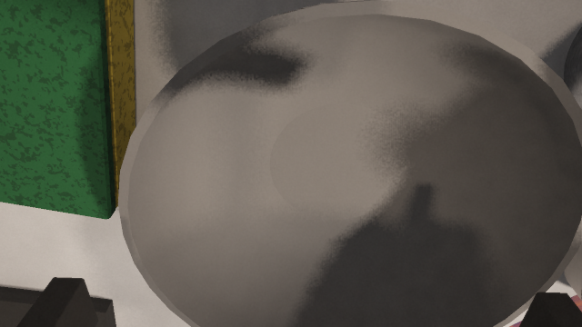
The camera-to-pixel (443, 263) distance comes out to 17.2 centimeters.
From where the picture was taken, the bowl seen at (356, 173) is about 17.0 centimeters away.
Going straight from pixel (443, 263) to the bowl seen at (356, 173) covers 5.6 centimeters.
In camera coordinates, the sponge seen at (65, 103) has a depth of 12.9 centimeters.
